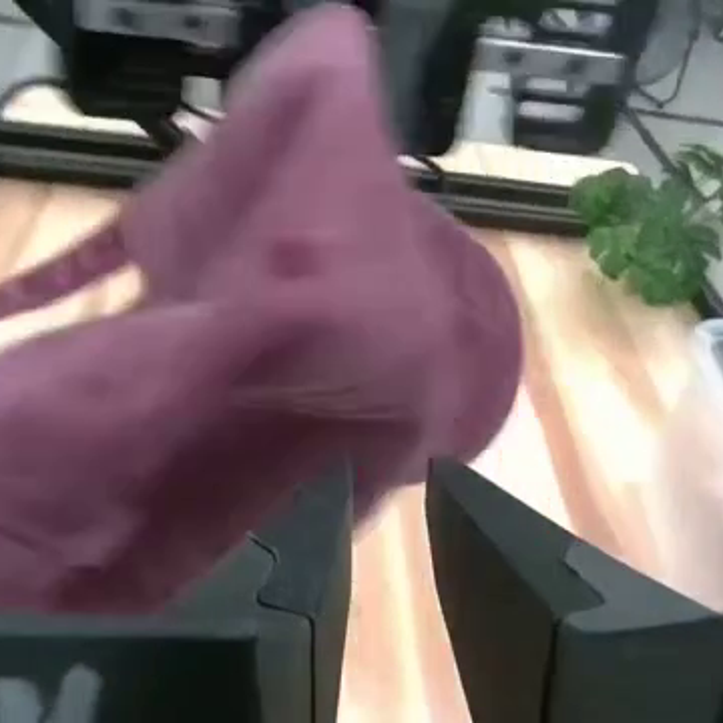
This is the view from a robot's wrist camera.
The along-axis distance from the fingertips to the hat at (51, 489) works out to 0.01 meters.
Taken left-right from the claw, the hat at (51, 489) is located 0.06 meters left.
